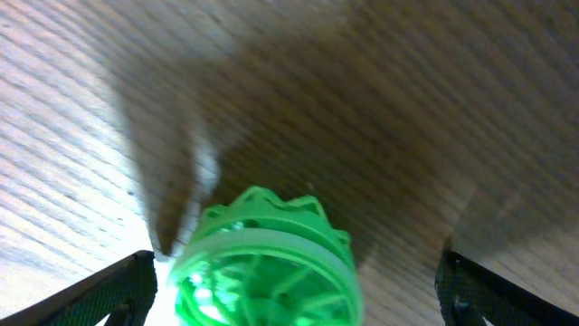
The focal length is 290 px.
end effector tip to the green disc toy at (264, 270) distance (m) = 0.03
